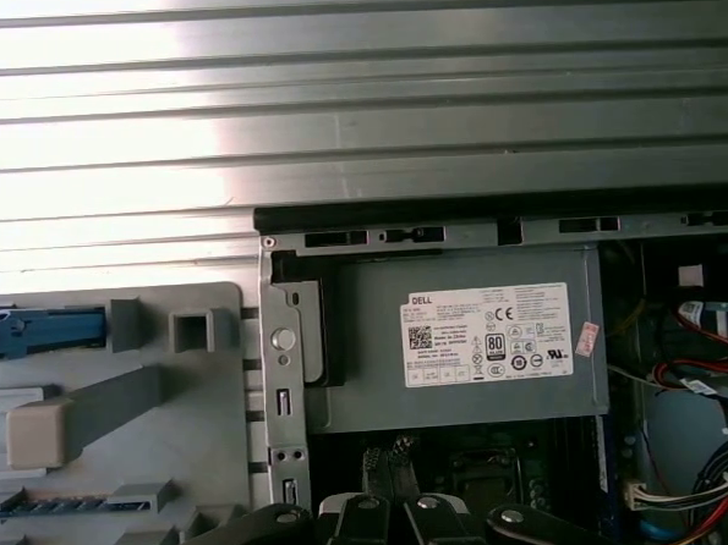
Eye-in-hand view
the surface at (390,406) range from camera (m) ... 0.216
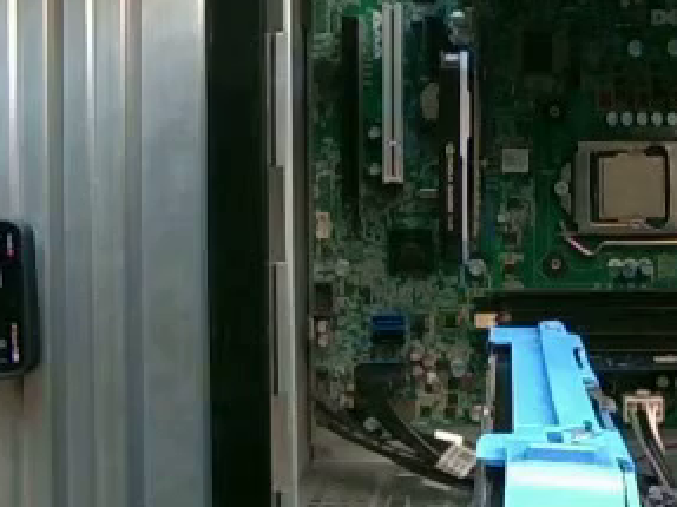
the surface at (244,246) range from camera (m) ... 0.313
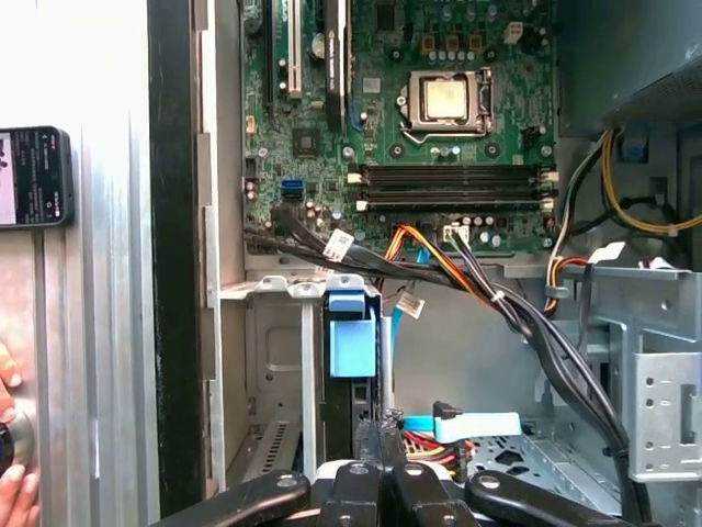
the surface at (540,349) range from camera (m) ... 0.261
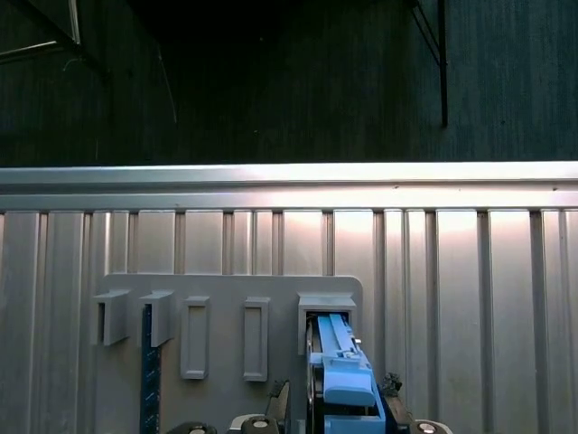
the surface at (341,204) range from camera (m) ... 0.273
